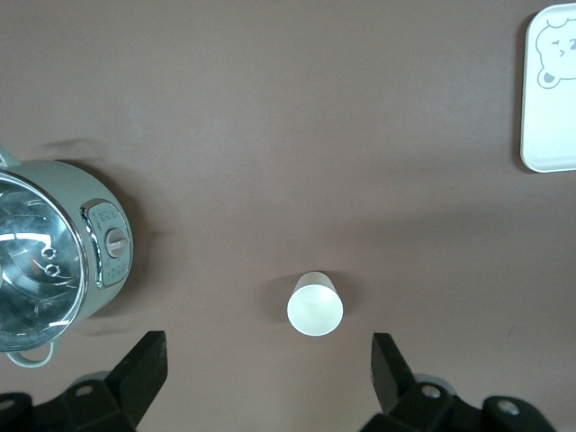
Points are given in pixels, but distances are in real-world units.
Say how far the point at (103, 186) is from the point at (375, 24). I get 45.7cm.
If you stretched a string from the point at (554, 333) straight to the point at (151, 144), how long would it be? Estimated: 70.6cm.
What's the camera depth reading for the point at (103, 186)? 51.8cm from the camera.
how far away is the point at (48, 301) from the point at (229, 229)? Best guess: 28.2cm.
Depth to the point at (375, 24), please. It's about 48.4cm away.
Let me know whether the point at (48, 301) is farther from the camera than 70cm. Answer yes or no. no
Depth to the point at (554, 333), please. 55.9cm, roughly.
